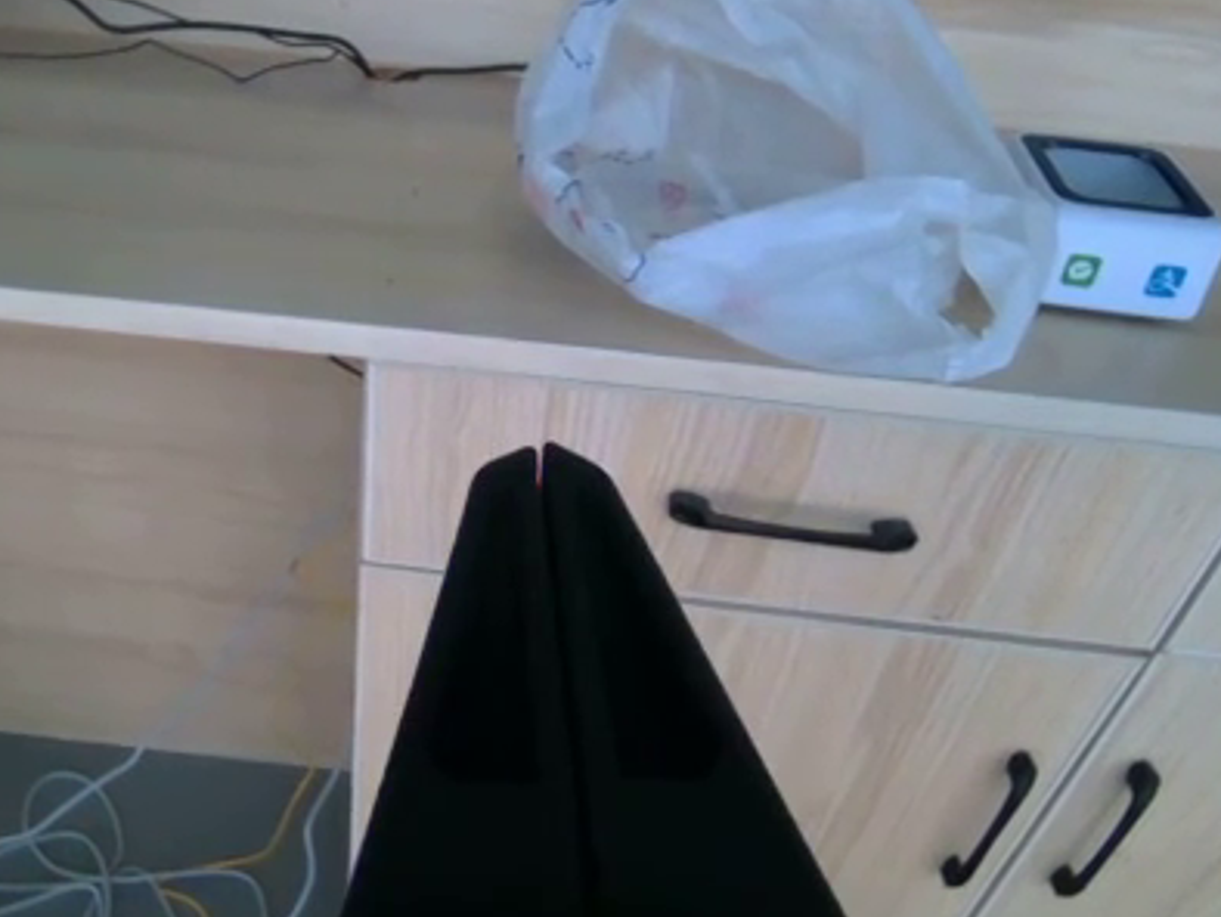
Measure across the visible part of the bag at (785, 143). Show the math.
Real span ≈ 27.3 cm
Opposite edges: (548, 47), (1051, 251)
Apparent span = √((1051 - 548)² + (251 - 47)²) = 543 px
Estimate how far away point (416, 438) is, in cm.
55.5
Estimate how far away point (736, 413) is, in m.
0.528
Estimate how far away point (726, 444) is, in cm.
53.9
